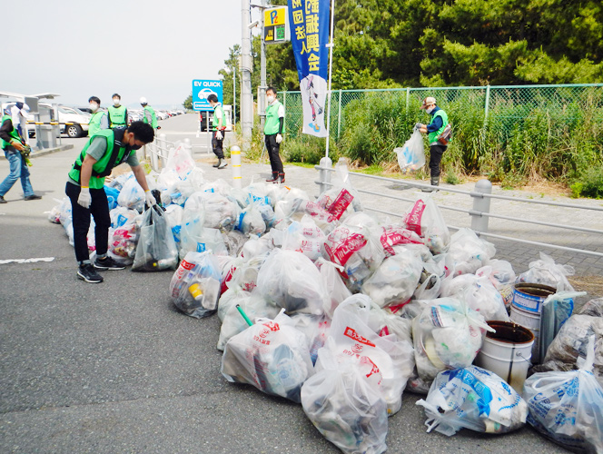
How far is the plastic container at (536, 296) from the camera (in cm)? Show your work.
Edge pixels: (512, 293), (555, 293)
Physical span ≈ 30.8 cm
Span in the image = 555 − 512 = 43 px
Focal length ≈ 470 px
Depth = focal length × physical span / span in the image = 470 × 30.8 / 43 = 336.7 cm
